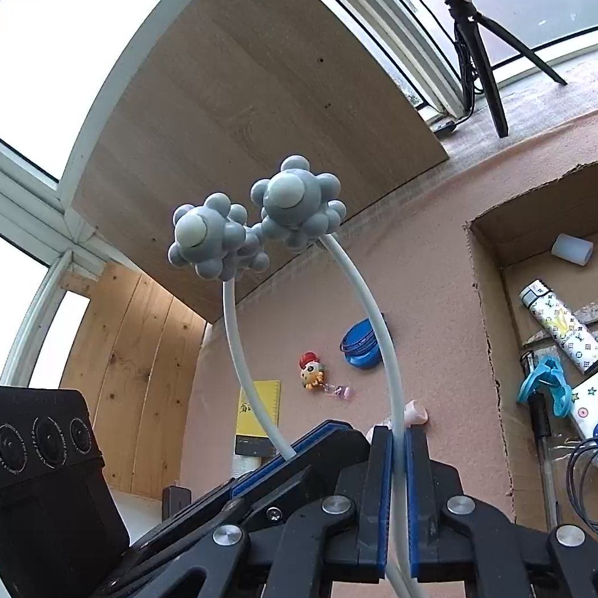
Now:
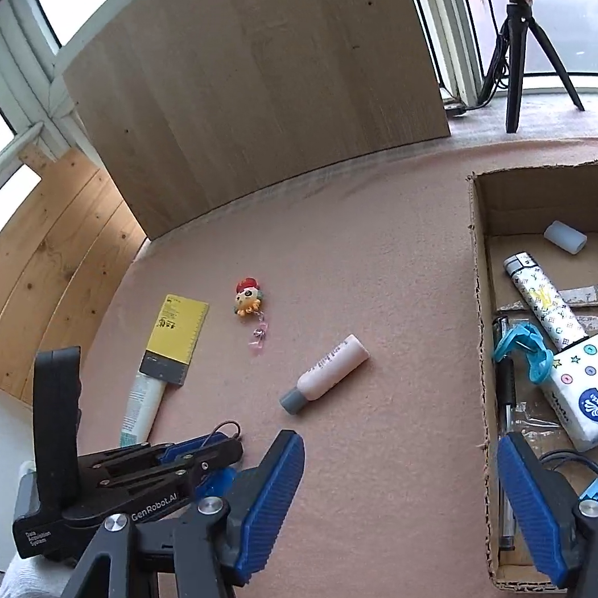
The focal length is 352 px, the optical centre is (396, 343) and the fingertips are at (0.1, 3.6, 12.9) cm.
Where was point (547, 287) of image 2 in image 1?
[562, 312]
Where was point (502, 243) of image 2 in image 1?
[516, 271]
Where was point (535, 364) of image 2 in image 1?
[557, 399]
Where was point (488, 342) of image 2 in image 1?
[512, 387]
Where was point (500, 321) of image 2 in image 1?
[526, 357]
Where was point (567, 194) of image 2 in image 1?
[563, 204]
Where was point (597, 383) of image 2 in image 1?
out of view
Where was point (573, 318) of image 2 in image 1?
[591, 338]
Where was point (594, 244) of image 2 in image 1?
out of view
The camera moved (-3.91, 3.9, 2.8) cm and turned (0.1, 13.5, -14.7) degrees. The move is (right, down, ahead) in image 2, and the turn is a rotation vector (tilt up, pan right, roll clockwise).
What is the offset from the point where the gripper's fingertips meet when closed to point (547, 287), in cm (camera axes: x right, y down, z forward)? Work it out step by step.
Match in image 1: (562, 312)
Lens distortion: noticeable, but triangulation still works here
Corrected for the turn = (562, 312) rotated by (-0.1, -13.5, 14.7) degrees = (472, 345)
Disparity in x = 472 - 547 = -75 px
Pixels from centre = 472 - 396 = 76 px
Depth = (focal length × move right - pixels from centre × move ahead) / disparity = (352 × (-3.91) - 76 × 2.8) / (-75) = (-1376.32 - 212.8) / (-75) = -1589.12 / (-75) = 21.2 cm
Right of the camera ≈ 9.8 cm
Down from the camera ≈ -3.7 cm
From the fingertips = (right, down, depth) - fingertips = (9.8, -3.7, 21.2) - (0.1, 3.6, 12.9) = (9.7, -7.3, 8.3) cm
Between the fingers? no
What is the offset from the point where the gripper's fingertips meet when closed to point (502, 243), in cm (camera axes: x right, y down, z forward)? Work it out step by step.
Match in image 1: (516, 271)
Lens distortion: small
Corrected for the turn = (516, 271) rotated by (-0.1, -13.5, 14.7) degrees = (443, 296)
Disparity in x = 443 - 502 = -59 px
Pixels from centre = 443 - 396 = 47 px
Depth = (focal length × move right - pixels from centre × move ahead) / disparity = (352 × (-3.91) - 47 × 2.8) / (-59) = (-1376.32 - 131.6) / (-59) = -1507.92 / (-59) = 25.6 cm
Right of the camera ≈ 8.1 cm
Down from the camera ≈ -7.7 cm
From the fingertips = (right, down, depth) - fingertips = (8.1, -7.7, 25.6) - (0.1, 3.6, 12.9) = (8.0, -11.3, 12.7) cm
Between the fingers? no
